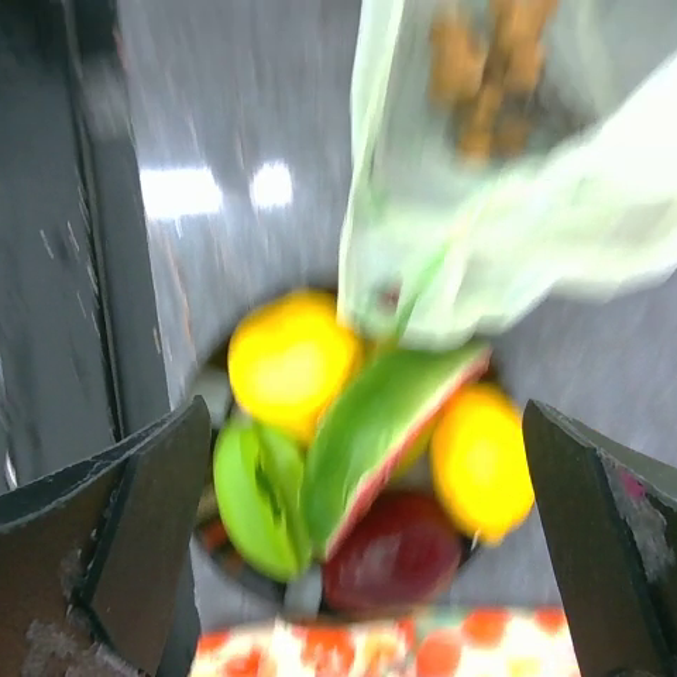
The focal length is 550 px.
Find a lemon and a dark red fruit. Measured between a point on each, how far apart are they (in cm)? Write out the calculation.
Lemon: at (294, 361), depth ≈ 29.5 cm
Dark red fruit: at (399, 550), depth ≈ 31.1 cm
Gap across the image ≈ 12.2 cm
Depth gap = 31.1 - 29.5 = 1.6 cm
Straight-line distance = sqrt(gap across the image^2 + depth gap^2) = sqrt(12.2^2 + 1.6^2) = 12.3 cm
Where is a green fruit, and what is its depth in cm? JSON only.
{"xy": [257, 492], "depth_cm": 31.4}
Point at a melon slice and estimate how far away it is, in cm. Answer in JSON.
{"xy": [377, 430], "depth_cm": 27.2}
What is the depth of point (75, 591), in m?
0.081
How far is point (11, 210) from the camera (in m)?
0.334
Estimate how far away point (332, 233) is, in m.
0.372
